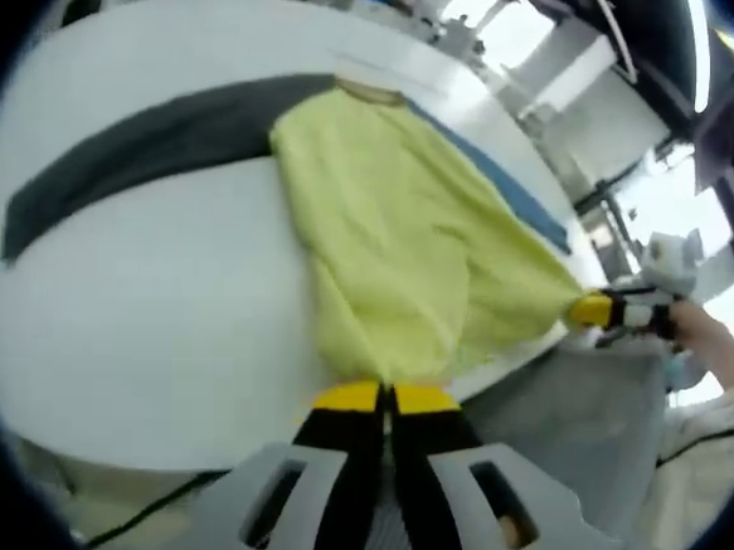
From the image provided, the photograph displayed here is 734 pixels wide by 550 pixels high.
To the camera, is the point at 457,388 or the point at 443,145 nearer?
the point at 457,388

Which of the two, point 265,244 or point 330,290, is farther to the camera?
point 265,244

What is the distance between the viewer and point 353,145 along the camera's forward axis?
0.849 feet

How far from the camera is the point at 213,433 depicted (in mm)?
117

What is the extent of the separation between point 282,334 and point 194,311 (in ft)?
0.196

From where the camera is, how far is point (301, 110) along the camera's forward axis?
25.3 centimetres

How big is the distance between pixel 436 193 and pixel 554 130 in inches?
190.25

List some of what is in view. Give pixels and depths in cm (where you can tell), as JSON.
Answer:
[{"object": "white table", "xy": [135, 340]}, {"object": "blue sleeve", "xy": [506, 189], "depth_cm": 40.7}, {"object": "grey sleeve", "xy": [146, 145]}]

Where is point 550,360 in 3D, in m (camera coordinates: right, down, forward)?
(0.232, 0.112, 0.271)

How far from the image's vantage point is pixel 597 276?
51.0cm

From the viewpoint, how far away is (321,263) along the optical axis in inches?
7.06

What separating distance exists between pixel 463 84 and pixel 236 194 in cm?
84.5

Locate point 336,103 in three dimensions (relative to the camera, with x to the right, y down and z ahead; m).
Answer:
(-0.041, -0.212, 0.284)

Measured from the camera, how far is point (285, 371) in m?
0.153

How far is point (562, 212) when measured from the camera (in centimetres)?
54.8

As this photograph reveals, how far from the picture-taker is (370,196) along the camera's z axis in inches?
9.29

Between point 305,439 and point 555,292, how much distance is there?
0.831ft

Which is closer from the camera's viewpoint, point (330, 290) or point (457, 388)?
point (330, 290)
